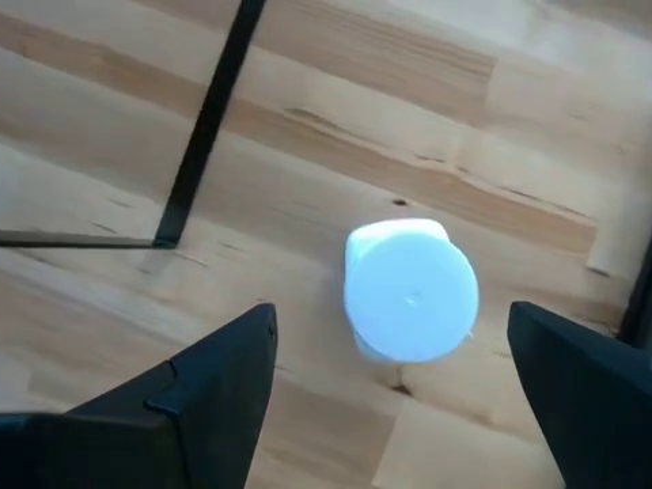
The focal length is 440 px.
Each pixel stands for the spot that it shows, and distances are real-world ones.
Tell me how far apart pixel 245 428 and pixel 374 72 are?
19.2cm

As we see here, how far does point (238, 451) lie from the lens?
0.08 meters

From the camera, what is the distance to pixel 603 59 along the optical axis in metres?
0.22

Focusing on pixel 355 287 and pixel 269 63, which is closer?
pixel 355 287

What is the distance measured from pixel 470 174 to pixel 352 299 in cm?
12.8

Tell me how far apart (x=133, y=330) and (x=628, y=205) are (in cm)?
25.8

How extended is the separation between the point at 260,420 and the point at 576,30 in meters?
0.25

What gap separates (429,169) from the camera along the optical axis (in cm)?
22.2

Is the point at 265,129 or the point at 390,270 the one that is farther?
the point at 265,129

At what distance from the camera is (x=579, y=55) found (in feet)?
0.73

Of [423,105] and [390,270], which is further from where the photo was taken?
[423,105]

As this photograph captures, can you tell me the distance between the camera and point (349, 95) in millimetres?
226

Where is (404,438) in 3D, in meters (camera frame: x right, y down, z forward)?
(0.039, 0.096, 0.215)

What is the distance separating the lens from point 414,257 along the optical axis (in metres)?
0.12

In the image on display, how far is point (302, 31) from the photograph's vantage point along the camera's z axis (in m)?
0.23

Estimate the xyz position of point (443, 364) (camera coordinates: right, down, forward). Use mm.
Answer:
(59, 60, 216)

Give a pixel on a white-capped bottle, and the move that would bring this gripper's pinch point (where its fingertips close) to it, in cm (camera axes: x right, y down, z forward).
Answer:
(410, 294), offset (0.6, -0.5, 1.6)

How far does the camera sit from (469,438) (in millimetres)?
214
